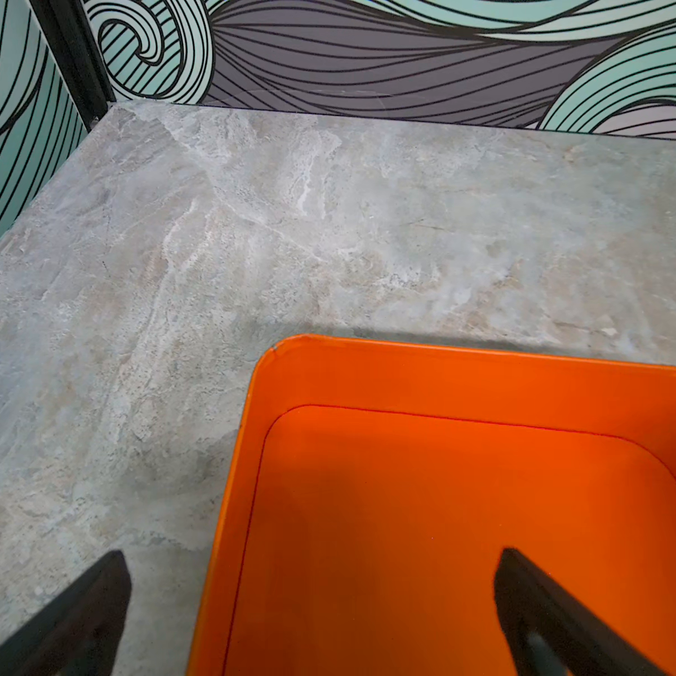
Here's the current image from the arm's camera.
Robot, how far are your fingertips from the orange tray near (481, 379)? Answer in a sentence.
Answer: The orange tray near (481, 379) is located 9.6 centimeters from the end effector's fingertips.
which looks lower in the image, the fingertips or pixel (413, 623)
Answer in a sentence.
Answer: Pixel (413, 623) is lower in the image.
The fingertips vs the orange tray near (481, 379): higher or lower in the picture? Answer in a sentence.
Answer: The fingertips are lower in the picture.
